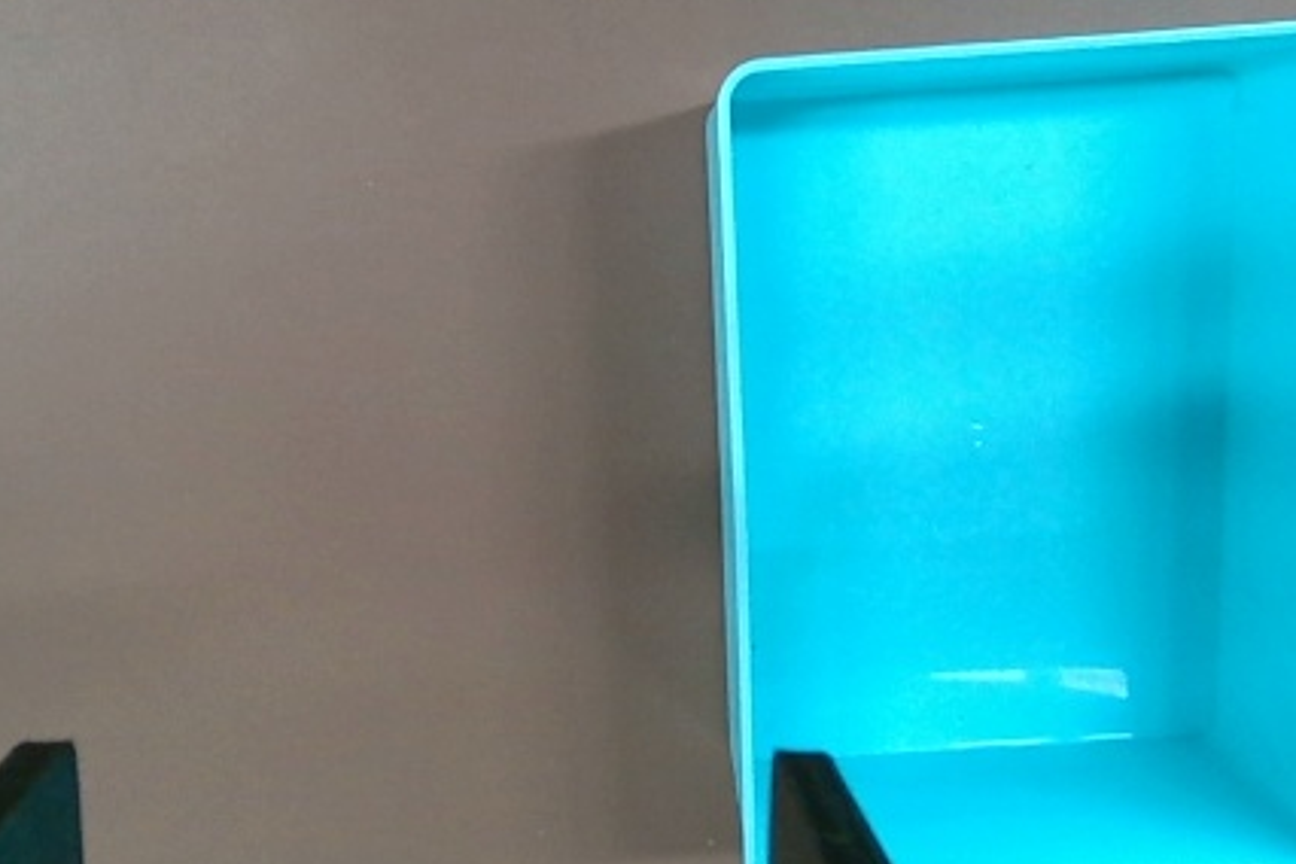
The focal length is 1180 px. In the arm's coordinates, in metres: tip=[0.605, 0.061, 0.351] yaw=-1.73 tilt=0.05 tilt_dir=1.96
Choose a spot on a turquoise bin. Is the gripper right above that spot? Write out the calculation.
Turquoise bin: pixel (1075, 305)
Going straight down, the gripper lands at: (515, 370)
Gap right in the image ≈ 0.239 m
Gap up in the image ≈ 0.025 m
Image right, in the arm's axes = (cos(yaw), sin(yaw)) = (cos(-1.73), sin(-1.73)) = (-0.159, -0.987)
Image up, in the arm's axes = (-sin(yaw), cos(yaw)) = (0.987, -0.159)
Move = gap right · image right + gap up · image up = 0.239 · (-0.159, -0.987) + 0.025 · (0.987, -0.159) = (-0.013, -0.240) m
Goal = tip + move = (0.605, 0.061) + (-0.013, -0.240) = (0.592, -0.179) m
Length of the move = √((-0.013)² + (-0.240)²) = 0.240 m
Lined up (within 0.02 m)? 0.240 ≥ 0.02, so no
